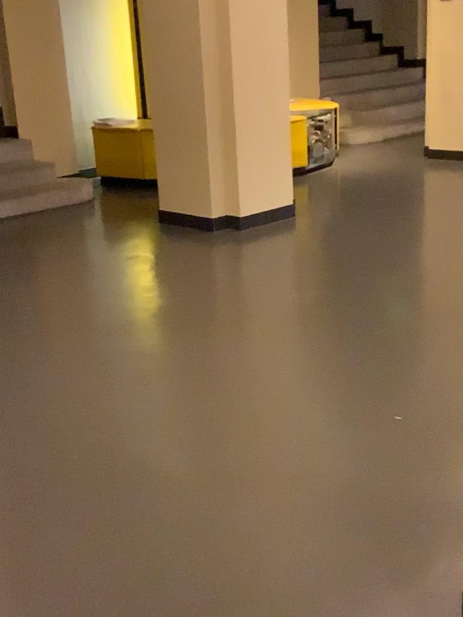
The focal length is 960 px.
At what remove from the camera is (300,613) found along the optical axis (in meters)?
2.31

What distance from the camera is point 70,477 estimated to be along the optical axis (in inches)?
121

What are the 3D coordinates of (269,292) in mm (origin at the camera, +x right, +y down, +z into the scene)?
(192, -82, 4830)

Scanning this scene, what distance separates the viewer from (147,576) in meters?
2.50

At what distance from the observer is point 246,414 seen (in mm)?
3465

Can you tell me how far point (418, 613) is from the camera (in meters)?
2.29

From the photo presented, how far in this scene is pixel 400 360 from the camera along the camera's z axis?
3.89 meters

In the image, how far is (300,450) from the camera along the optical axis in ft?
10.4

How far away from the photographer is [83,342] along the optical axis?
14.2 feet

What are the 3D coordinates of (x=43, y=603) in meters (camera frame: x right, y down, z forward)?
(-0.47, 0.74, 2.40)

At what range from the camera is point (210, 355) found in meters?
4.06
